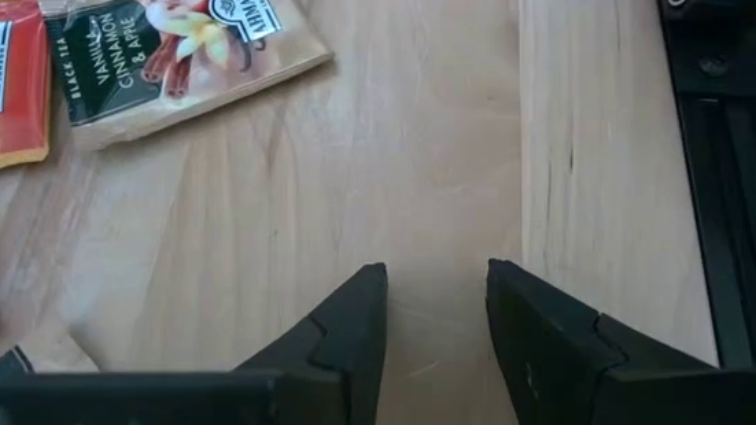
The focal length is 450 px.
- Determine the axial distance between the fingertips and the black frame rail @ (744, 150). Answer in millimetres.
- 20 millimetres
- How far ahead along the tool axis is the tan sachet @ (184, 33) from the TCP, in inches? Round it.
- 2 inches
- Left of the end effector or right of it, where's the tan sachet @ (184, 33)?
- Left
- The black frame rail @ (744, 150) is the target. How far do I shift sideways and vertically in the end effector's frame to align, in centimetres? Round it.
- 9 centimetres right / 3 centimetres up
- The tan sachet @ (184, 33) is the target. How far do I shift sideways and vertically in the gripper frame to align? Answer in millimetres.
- 75 millimetres left / 56 millimetres up
